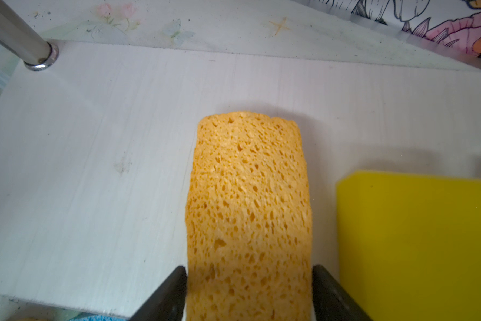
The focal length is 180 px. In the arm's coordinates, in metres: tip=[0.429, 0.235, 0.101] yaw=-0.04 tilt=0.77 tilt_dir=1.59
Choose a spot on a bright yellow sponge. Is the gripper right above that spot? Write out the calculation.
Bright yellow sponge: pixel (415, 239)
Spot straight below the gripper: (247, 276)
Offset right in the picture ≈ 0.086 m
Offset up in the picture ≈ 0.016 m
Picture right, in the arm's axes = (cos(yaw), sin(yaw)) = (cos(-0.04), sin(-0.04)) = (0.999, -0.040)
Picture up, in the arm's axes = (-sin(yaw), cos(yaw)) = (0.040, 0.999)
Move = offset right * picture right + offset up * picture up = 0.086 * (0.999, -0.040) + 0.016 * (0.040, 0.999) = (0.087, 0.013) m
Target = tip + move = (0.429, 0.235) + (0.087, 0.013) = (0.516, 0.248) m
Length of the move = sqrt(0.087^2 + 0.013^2) = 0.088 m
Lined up (within 0.02 m)? 0.088 >= 0.02, so no
